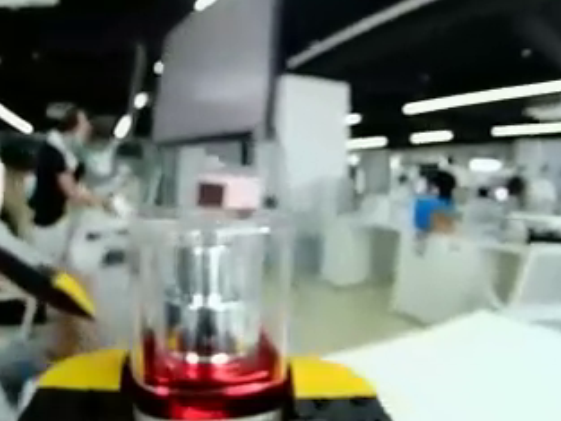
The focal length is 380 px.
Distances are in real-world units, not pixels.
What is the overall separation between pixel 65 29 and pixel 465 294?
14.427 ft

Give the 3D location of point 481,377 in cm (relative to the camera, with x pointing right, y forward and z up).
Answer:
(40.5, 62.2, -32.7)

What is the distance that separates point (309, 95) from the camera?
4.77m

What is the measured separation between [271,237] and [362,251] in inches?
152.96

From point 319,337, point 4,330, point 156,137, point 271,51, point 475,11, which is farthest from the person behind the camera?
point 475,11

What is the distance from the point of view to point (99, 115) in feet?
14.60

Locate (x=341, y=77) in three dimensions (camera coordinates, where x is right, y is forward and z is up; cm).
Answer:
(87.2, 491.9, 177.0)

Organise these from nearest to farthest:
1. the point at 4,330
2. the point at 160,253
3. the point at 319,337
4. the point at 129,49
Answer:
1. the point at 160,253
2. the point at 4,330
3. the point at 319,337
4. the point at 129,49

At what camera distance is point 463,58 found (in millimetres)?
3881

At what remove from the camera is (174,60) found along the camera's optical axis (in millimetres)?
991

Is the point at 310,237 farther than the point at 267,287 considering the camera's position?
Yes

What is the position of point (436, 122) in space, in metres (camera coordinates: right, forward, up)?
(2.267, 5.030, 1.190)

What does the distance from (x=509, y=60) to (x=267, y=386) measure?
4781 millimetres

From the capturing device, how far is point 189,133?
0.86 meters

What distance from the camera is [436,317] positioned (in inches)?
104.18

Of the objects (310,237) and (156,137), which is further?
(310,237)

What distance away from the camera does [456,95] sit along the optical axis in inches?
181.19

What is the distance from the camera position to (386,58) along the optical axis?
4.23 meters

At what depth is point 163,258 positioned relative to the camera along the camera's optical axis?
8.2 cm

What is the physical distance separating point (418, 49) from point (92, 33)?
11.860 ft

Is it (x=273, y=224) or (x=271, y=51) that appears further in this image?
(x=271, y=51)

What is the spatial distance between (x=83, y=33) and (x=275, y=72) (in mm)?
3773

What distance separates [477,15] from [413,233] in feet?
7.24
